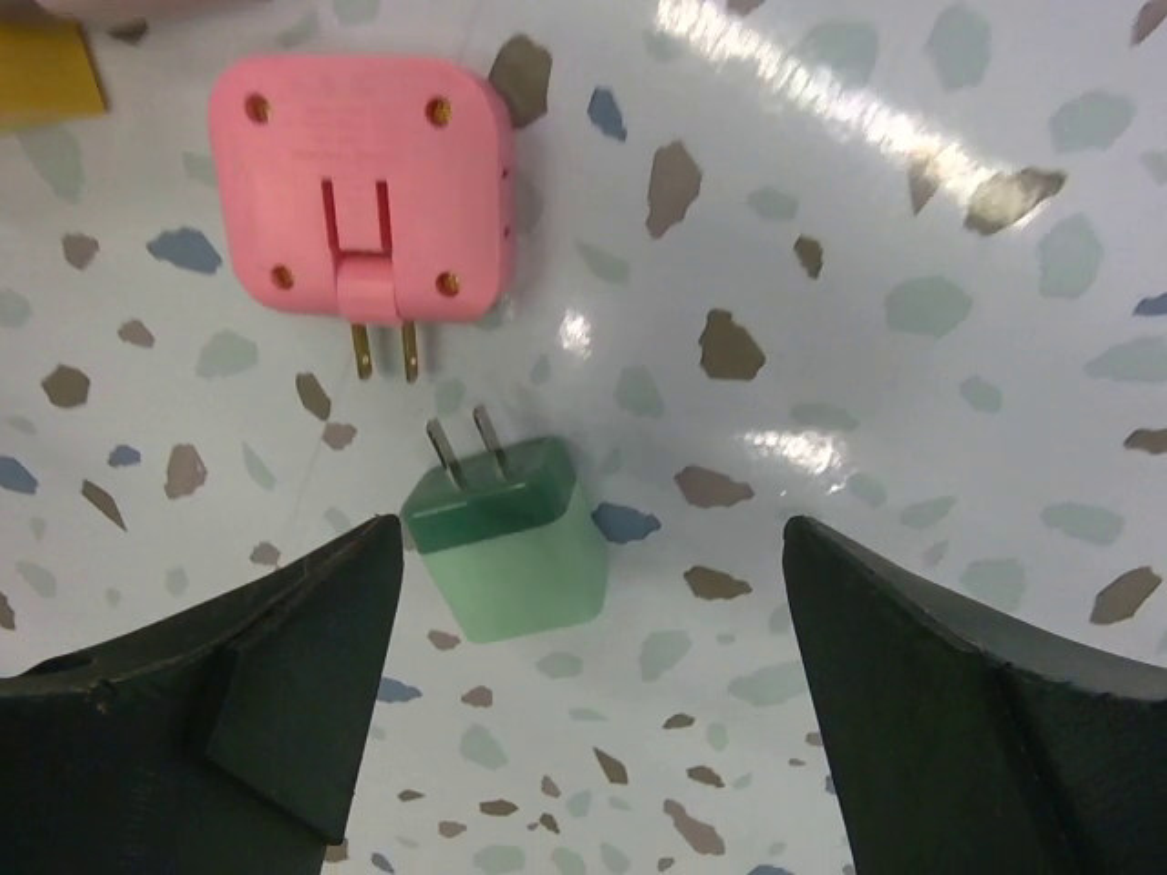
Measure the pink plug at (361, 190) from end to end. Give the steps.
Actual size ≈ 7.2 cm
Edges: (361, 57), (361, 378)
Size in the image = 378 - 57 = 321 px
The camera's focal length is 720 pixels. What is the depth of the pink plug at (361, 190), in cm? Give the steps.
Depth = focal length * actual size / size in the image = 720 * 7.2 / 321 = 16.1 cm
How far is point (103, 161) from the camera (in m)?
0.175
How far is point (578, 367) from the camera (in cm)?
18.3
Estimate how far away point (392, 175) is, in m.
0.153
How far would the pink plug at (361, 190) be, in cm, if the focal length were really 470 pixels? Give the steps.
Depth = focal length * actual size / size in the image = 470 * 7.2 / 321 = 10.5 cm
